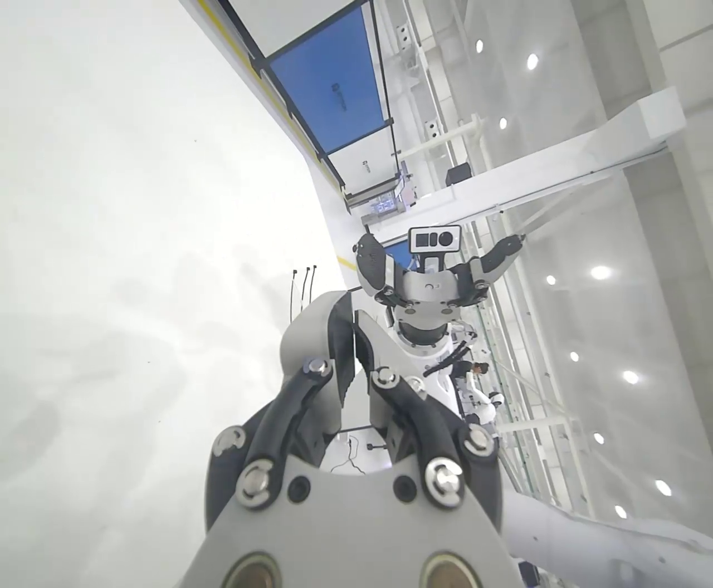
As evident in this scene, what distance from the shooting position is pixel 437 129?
417.9 centimetres

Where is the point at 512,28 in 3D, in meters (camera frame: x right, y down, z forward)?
(1.906, -3.357, 2.822)

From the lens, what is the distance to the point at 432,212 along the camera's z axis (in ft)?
11.637

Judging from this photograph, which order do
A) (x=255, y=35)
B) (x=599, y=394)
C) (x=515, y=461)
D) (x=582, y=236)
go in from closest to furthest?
(x=255, y=35) < (x=582, y=236) < (x=599, y=394) < (x=515, y=461)

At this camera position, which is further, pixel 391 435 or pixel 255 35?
pixel 255 35

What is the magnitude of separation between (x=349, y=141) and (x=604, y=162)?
233.2 centimetres

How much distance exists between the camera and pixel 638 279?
2.459 m

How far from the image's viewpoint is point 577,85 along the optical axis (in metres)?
2.353

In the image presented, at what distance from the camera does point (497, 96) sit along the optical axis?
3.444m

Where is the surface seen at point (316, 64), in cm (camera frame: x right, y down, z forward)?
(-23.4, -166.4, 166.5)

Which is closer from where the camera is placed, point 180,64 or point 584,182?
point 180,64

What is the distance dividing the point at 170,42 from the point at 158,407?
1.250 feet

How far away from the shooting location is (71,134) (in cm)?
15.5

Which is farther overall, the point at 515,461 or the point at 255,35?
the point at 515,461

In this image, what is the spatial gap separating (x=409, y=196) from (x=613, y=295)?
280.7 centimetres

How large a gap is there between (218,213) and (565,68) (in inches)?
154.05

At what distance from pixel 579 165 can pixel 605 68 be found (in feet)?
2.629

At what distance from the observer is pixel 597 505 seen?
384.9 cm

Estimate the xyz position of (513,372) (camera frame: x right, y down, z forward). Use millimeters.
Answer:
(3153, 1199, 4846)

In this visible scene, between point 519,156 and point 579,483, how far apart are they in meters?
5.318

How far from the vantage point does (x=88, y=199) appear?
15.7 cm

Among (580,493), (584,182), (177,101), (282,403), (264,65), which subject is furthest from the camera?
(580,493)

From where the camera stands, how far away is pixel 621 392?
301.3 centimetres
